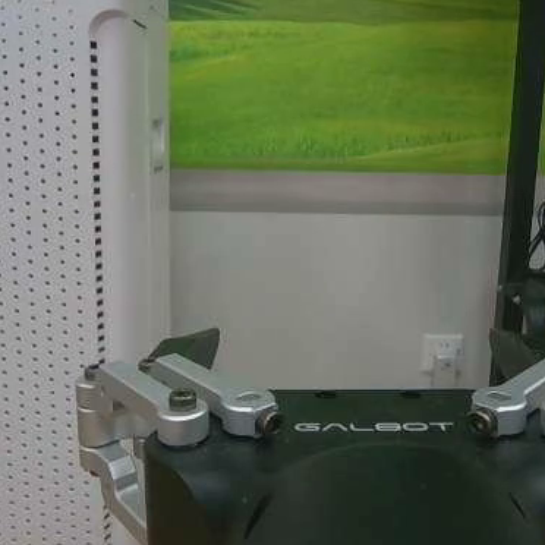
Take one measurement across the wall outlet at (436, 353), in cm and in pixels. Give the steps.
Real span ≈ 8.4 cm
Edge pixels: (422, 353), (462, 353)
Span in the image = 462 − 422 = 40 px
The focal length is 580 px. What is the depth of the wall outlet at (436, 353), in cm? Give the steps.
Depth = focal length × real span ÷ span in the image = 580 × 8.4 ÷ 40 = 121.8 cm
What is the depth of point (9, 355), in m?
0.641
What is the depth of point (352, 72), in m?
1.134
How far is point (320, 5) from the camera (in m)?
1.110
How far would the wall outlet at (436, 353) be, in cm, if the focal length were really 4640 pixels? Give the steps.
Depth = focal length × real span ÷ span in the image = 4640 × 8.4 ÷ 40 = 974.4 cm
